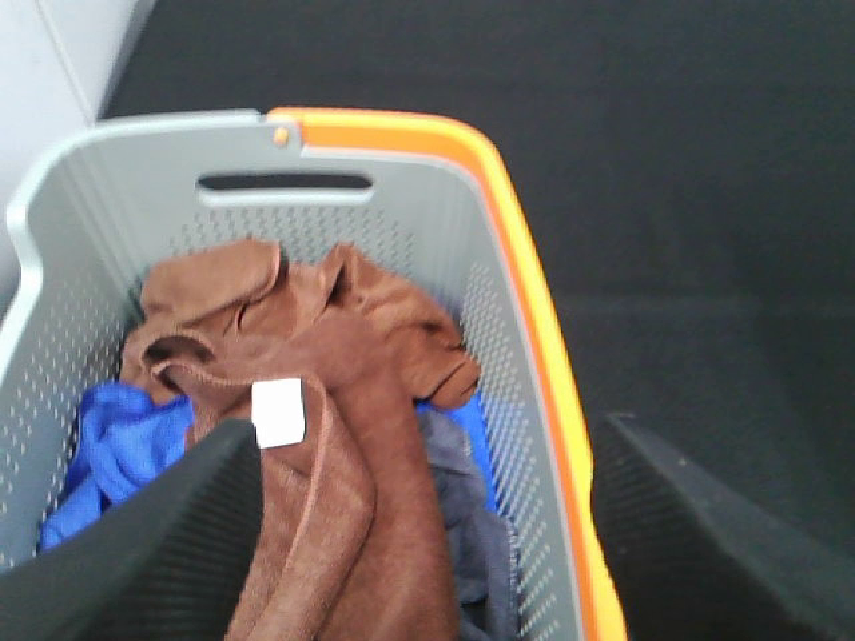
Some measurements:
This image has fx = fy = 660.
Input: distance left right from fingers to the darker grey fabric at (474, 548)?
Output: Right by 3 cm
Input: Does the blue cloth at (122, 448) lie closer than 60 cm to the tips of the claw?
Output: Yes
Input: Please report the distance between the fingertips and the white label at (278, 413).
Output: 24 cm
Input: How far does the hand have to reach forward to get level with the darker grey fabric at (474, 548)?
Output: 18 cm
